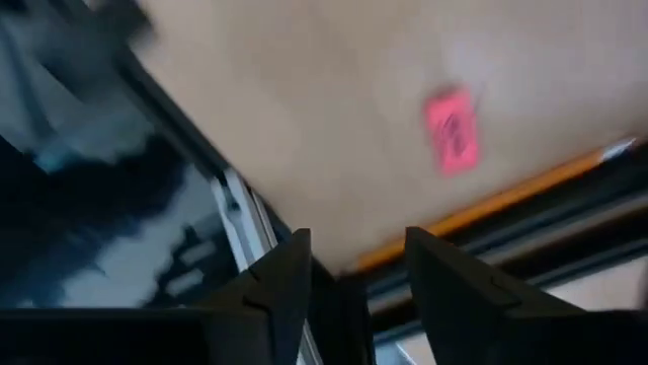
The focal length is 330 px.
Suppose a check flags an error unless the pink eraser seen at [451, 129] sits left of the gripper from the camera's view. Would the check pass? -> No.
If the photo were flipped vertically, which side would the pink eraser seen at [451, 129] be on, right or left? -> Right.
